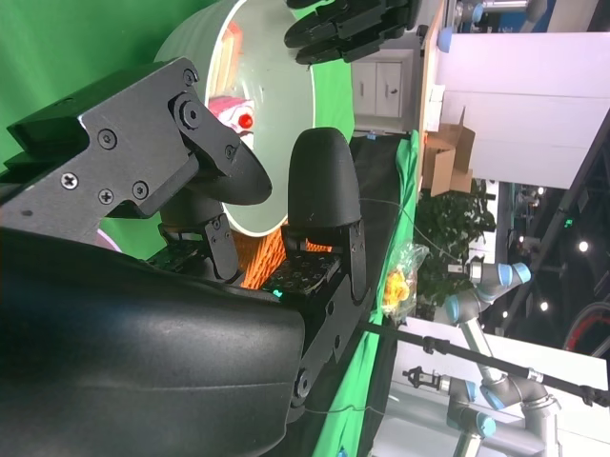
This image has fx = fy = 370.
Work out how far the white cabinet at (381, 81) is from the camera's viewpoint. 231.0 centimeters.
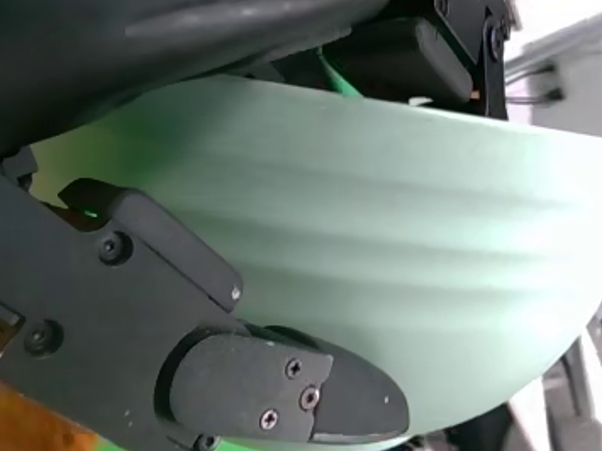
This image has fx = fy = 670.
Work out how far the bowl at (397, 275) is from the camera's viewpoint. 13.9 centimeters.
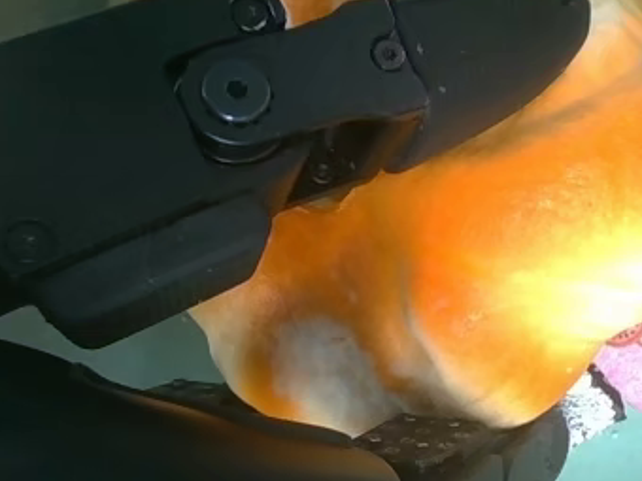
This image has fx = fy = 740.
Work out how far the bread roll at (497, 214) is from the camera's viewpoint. 10.3 centimeters.
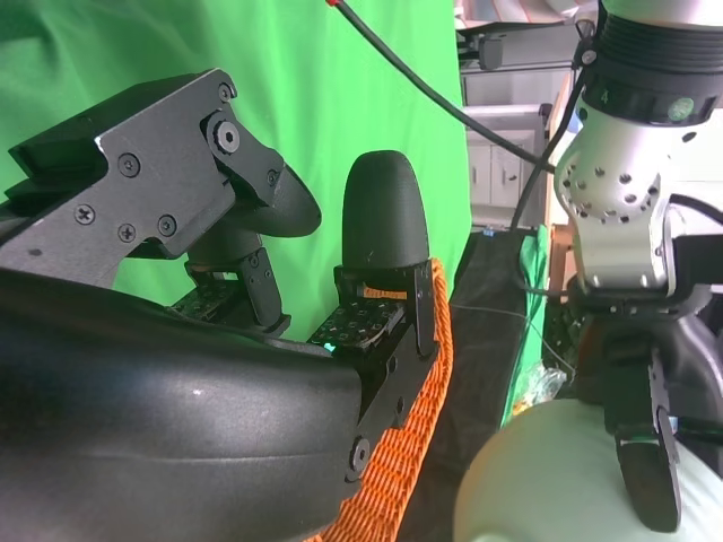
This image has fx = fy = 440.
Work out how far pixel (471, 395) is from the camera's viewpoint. 105.5 centimeters.
